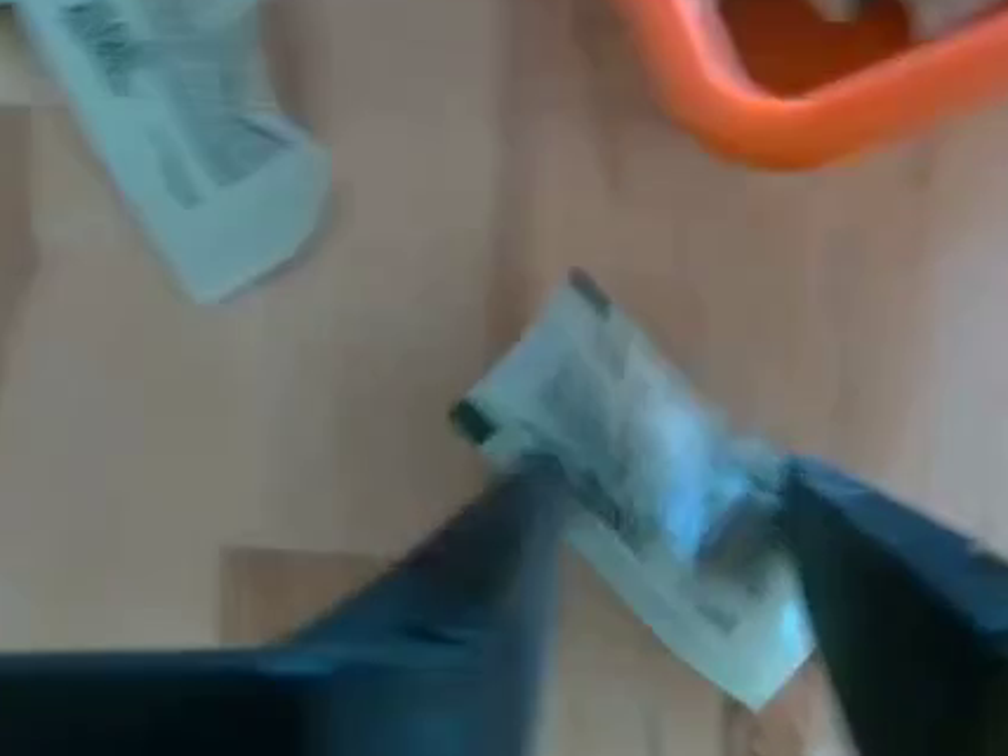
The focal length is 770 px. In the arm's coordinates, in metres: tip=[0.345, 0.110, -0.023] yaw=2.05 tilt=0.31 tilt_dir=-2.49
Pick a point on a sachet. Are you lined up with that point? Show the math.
Sachet: at (589, 434)
Going straight down, the gripper lands at: (682, 484)
Gap right in the picture ≈ -0.011 m
Gap up in the picture ≈ 0.010 m
Picture right, in the arm's axes = (cos(yaw), sin(yaw)) = (cos(2.05), sin(2.05)) = (-0.461, 0.887)
Picture up, in the arm's axes = (-sin(yaw), cos(yaw)) = (-0.887, -0.461)
Move = gap right * picture right + gap up * picture up = -0.011 * (-0.461, 0.887) + 0.010 * (-0.887, -0.461) = (-0.004, -0.014) m
Target = tip + move = (0.345, 0.110) + (-0.004, -0.014) = (0.341, 0.096) m
Distance to move = sqrt((-0.004)^2 + (-0.014)^2) = 0.015 m
Lined up (within 0.02 m)? 0.015 < 0.02, so yes
